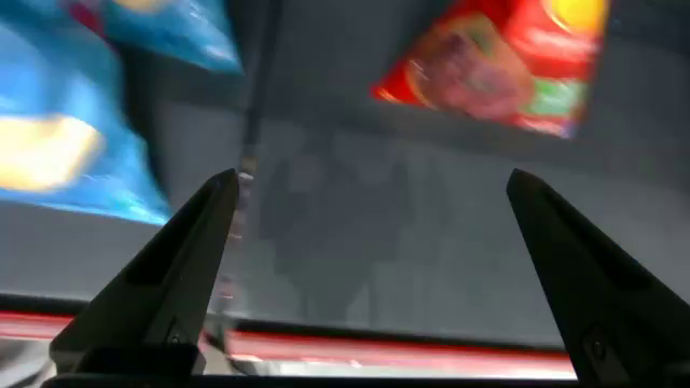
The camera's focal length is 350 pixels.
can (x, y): not in this picture
